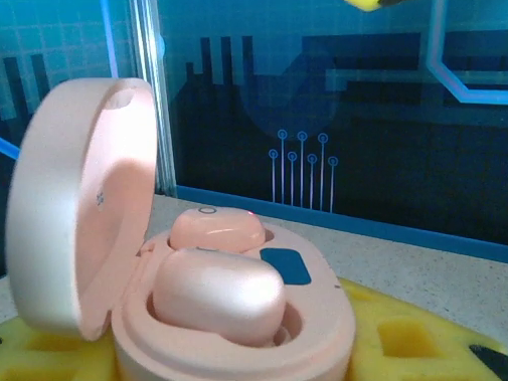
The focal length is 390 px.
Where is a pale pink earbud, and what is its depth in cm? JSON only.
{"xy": [223, 294], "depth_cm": 5.7}
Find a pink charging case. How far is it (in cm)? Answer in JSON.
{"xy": [58, 215], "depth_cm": 4.4}
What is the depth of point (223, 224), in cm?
8.2
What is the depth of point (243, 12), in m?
0.66
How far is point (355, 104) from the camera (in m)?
0.61
